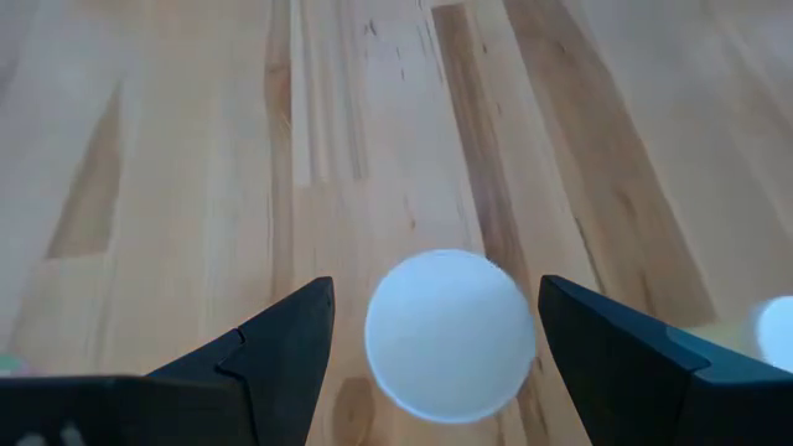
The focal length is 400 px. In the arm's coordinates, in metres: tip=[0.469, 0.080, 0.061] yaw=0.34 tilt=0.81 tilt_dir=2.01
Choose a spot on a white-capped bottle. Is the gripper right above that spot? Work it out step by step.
White-capped bottle: at (449, 335)
Going straight down, the gripper lands at: (444, 292)
Error right in the image ≈ 0.001 m
Error up in the image ≈ -0.011 m
Image right, in the arm's axes = (cos(yaw), sin(yaw)) = (cos(0.34), sin(0.34)) = (0.943, 0.333)
Image up, in the arm's axes = (-sin(yaw), cos(yaw)) = (-0.333, 0.943)
Move = error right × image right + error up × image up = 0.001 × (0.943, 0.333) + (-0.011) × (-0.333, 0.943) = (0.005, -0.010) m
New position = tip + move = (0.469, 0.080) + (0.005, -0.010) = (0.474, 0.070) m
Length of the move = √(0.005² + (-0.010)²) = 0.011 m
Lined up (within 0.02 m)? 0.011 < 0.02, so yes
